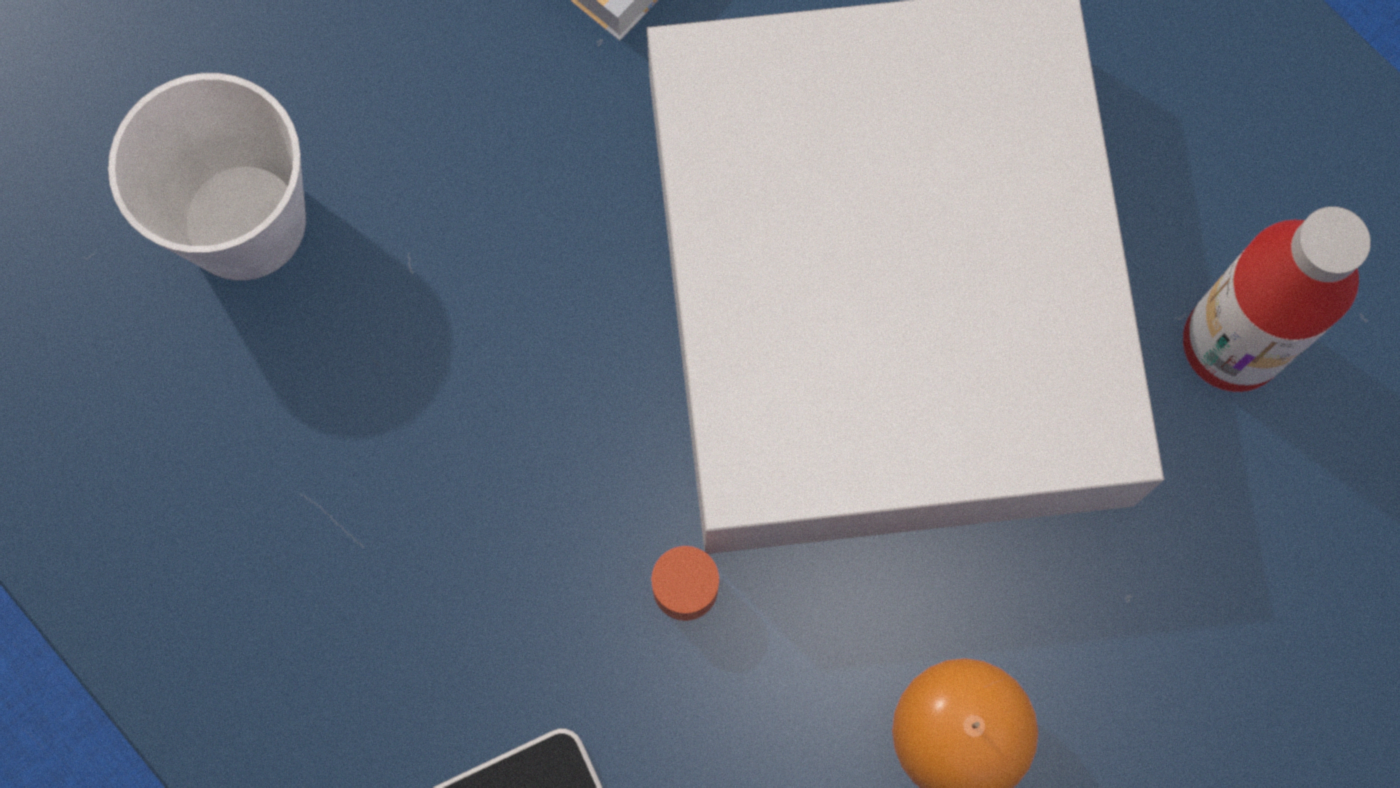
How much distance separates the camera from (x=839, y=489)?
35.93 inches

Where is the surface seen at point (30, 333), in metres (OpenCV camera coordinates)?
(-0.341, -0.031, 0.998)

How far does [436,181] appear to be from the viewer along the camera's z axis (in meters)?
1.019

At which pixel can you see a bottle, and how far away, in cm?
[1276, 299], 87.6 cm

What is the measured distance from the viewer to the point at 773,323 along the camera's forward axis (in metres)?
0.932

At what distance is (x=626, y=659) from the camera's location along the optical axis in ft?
3.145

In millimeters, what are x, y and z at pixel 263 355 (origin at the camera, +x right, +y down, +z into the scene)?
(-222, -20, 996)

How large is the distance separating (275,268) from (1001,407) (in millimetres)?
375

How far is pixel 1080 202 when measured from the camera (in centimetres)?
94.8

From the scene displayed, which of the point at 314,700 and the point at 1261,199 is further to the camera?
the point at 1261,199

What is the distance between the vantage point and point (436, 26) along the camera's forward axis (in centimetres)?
104.1

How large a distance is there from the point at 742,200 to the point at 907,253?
0.084 meters

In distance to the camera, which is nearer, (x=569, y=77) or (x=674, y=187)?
(x=674, y=187)

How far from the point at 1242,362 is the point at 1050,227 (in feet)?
0.373

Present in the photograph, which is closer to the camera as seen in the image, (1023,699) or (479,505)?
(1023,699)

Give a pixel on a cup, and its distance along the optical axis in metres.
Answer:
[212, 174], 1.014 metres

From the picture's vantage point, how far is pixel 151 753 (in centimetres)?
94.6

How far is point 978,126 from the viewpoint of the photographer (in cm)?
95.8

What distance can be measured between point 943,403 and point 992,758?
0.543 feet
